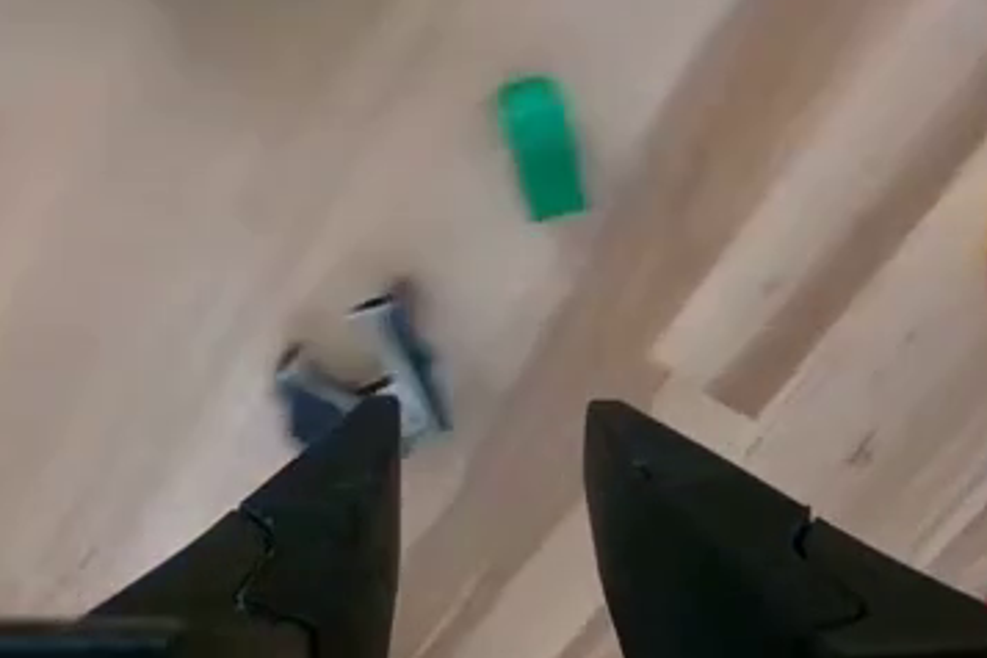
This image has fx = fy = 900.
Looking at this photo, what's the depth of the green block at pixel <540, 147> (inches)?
9.6

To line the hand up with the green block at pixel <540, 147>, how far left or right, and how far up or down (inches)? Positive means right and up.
0.9, 0.5

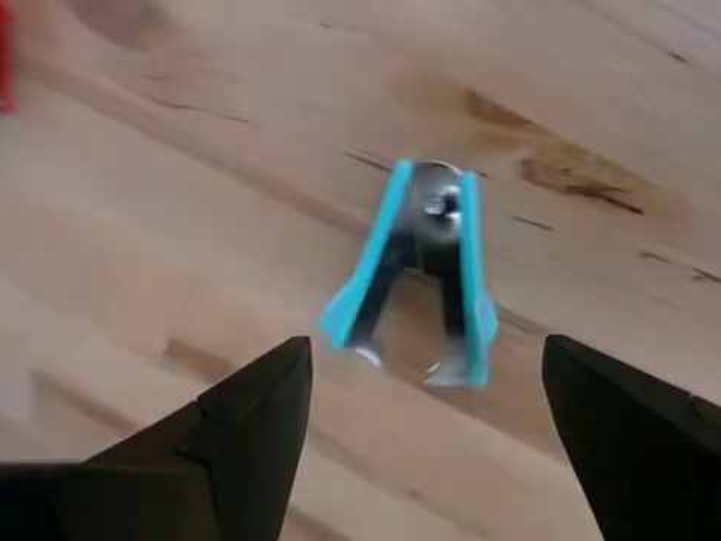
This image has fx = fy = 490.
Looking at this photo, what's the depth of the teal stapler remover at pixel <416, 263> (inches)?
5.4

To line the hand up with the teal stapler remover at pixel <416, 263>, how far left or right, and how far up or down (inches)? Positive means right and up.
-0.1, 0.4

